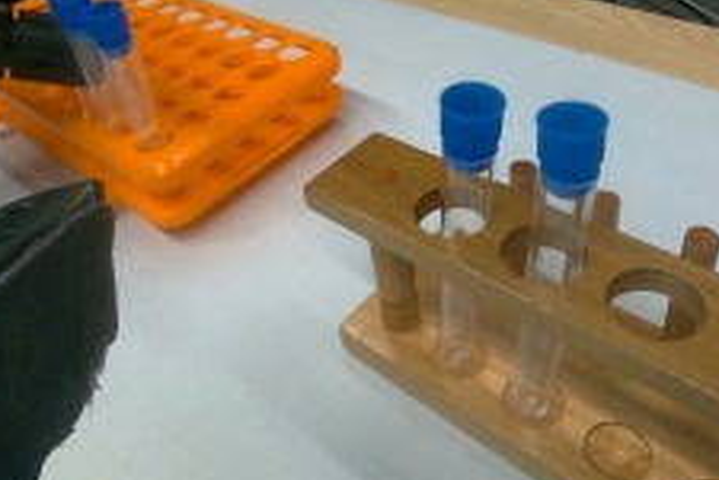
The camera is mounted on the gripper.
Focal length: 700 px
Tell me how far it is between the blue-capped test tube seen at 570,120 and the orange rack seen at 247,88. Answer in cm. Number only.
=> 21.1
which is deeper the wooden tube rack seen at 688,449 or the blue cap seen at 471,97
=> wooden tube rack
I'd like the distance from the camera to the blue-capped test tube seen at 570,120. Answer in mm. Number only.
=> 159
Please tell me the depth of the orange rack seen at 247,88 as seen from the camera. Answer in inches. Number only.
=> 13.3
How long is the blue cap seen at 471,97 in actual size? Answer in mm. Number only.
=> 22
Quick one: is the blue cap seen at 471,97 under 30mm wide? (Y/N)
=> Y.
